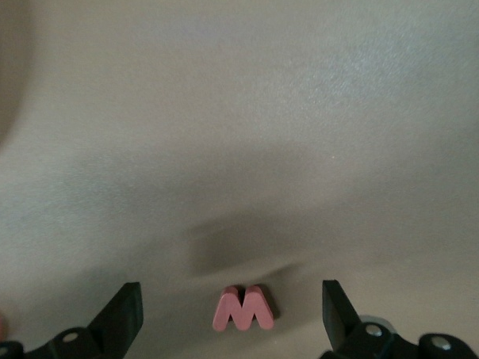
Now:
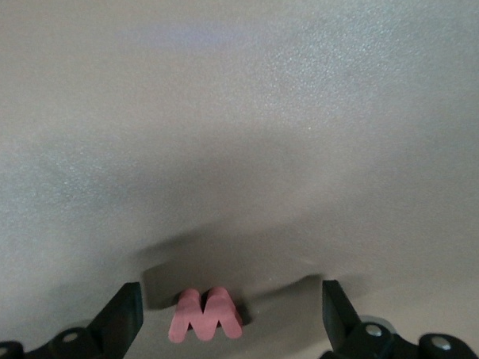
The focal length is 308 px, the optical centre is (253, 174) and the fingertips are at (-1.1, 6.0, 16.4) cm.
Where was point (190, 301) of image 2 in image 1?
[231, 296]
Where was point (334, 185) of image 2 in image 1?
[335, 187]
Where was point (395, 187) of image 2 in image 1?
[393, 191]
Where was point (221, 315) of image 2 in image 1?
[256, 309]
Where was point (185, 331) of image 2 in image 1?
[226, 322]
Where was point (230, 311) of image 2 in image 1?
[263, 306]
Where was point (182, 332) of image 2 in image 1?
[224, 322]
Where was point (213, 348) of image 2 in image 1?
[248, 337]
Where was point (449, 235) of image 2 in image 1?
[441, 231]
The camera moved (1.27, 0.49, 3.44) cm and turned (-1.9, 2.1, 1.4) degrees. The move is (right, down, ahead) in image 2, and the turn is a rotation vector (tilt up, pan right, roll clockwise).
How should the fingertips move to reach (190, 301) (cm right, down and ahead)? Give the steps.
Match in image 1: (231, 296)
Lens distortion: small
Without the rotation = (231, 296) rotated by (1.9, -2.1, -1.4) degrees = (223, 285)
Shift in x = 223 - 190 = 33 px
Pixels from centre = 223 - 253 = -30 px
Depth = (focal length · move right - pixels from centre · move ahead) / shift = (308 · 1.27 - (-30) · 3.44) / 33 = (391.16 - (-103.2)) / 33 = 494.36 / 33 = 15.0 cm
Right of the camera = (x - centre x) · depth / focal length = (190 - 253) · 15.0 / 308 = -3.1 cm
Down from the camera = (y - centre y) · depth / focal length = (301 - 174) · 15.0 / 308 = 6.2 cm
Offset = (right, down, depth) - fingertips = (-3.1, 6.2, 15.0) - (-1.1, 6.0, 16.4) = (-2.0, 0.2, -1.4) cm
If I closed now, would that point be between the fingertips? yes
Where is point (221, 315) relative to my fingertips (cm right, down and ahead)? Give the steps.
Match in image 1: (256, 309)
Lens distortion: small
Without the rotation = (256, 309) rotated by (1.9, -2.1, -1.4) degrees = (248, 297)
Shift in x = 248 - 221 = 27 px
Pixels from centre = 248 - 253 = -5 px
Depth = (focal length · move right - pixels from centre · move ahead) / shift = (308 · 1.27 - (-5) · 3.44) / 27 = (391.16 - (-17.2)) / 27 = 408.36 / 27 = 15.1 cm
Right of the camera = (x - centre x) · depth / focal length = (221 - 253) · 15.1 / 308 = -1.6 cm
Down from the camera = (y - centre y) · depth / focal length = (315 - 174) · 15.1 / 308 = 6.9 cm
Offset = (right, down, depth) - fingertips = (-1.6, 6.9, 15.1) - (-1.1, 6.0, 16.4) = (-0.5, 0.9, -1.3) cm
If I closed now, would that point be between the fingertips? yes
